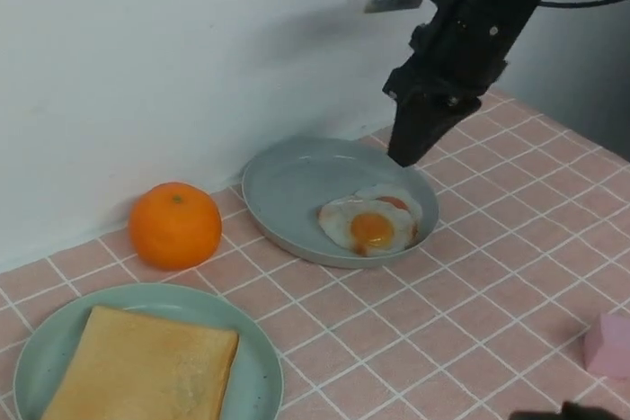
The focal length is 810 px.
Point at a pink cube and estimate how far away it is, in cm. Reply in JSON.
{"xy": [616, 344], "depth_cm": 63.0}
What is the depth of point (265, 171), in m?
0.801
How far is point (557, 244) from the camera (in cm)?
77.5
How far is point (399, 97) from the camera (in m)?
0.591
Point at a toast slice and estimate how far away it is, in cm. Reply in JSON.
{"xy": [136, 404], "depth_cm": 54.8}
